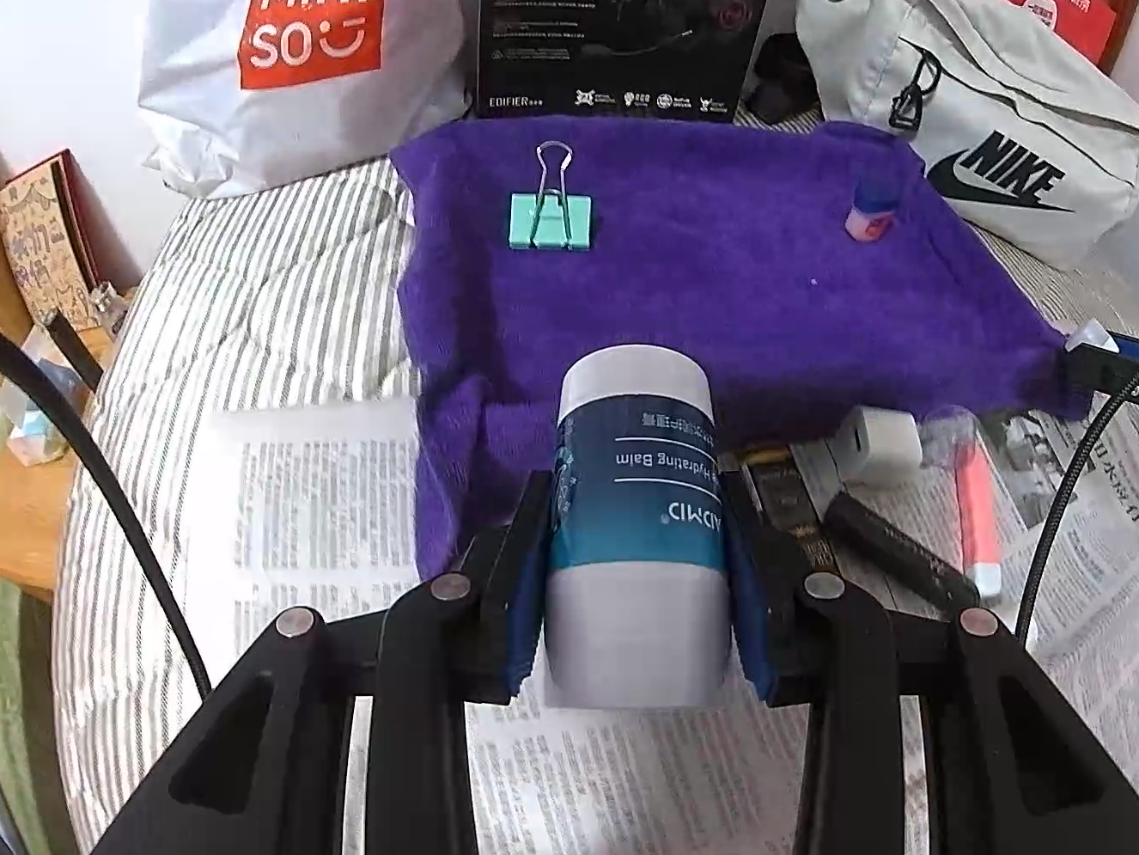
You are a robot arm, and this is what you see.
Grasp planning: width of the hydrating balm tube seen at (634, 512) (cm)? 3.2 centimetres
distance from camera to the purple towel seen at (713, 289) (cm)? 26.6 centimetres
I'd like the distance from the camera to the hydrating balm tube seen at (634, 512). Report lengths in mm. 89 millimetres
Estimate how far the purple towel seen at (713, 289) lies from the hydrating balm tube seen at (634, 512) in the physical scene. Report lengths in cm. 19.1 centimetres
